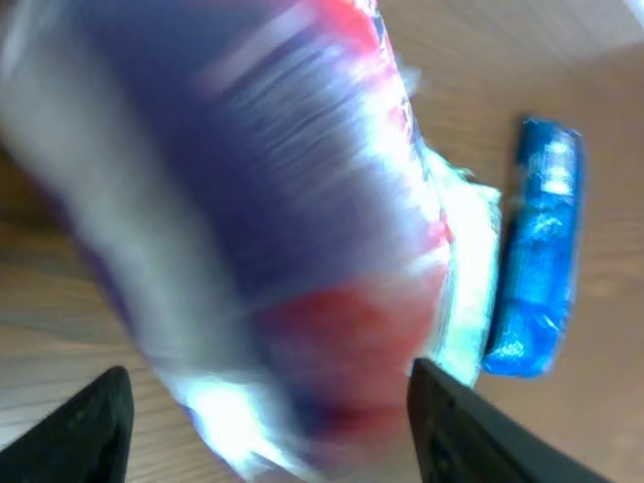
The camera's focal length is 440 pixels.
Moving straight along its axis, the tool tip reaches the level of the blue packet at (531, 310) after 180mm.
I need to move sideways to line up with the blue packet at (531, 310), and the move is 184mm right.
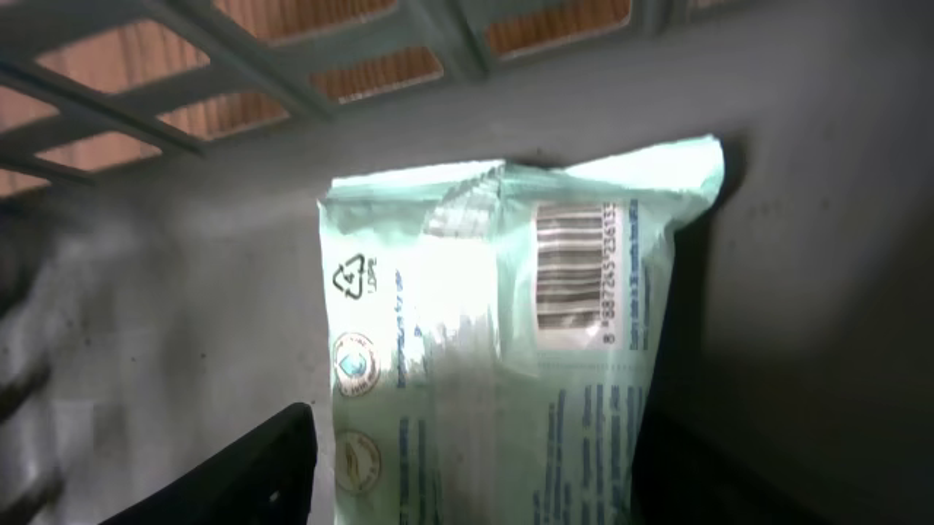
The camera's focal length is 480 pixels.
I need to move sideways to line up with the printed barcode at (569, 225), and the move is 17mm right.
